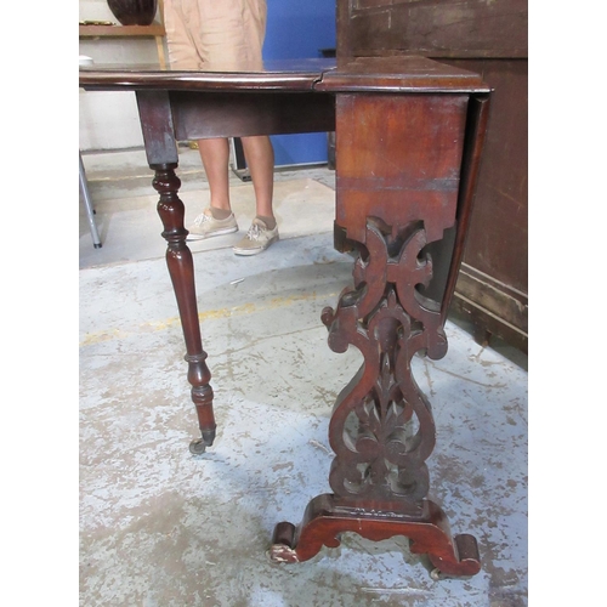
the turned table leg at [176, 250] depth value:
1.36 meters
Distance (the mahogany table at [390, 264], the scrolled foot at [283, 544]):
0.55 meters
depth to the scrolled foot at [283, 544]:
1.25 meters
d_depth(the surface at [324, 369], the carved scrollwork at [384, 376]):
0.65 meters
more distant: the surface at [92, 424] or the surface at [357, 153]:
The surface at [92, 424]
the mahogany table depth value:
1.04 meters
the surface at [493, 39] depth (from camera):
1.55 meters
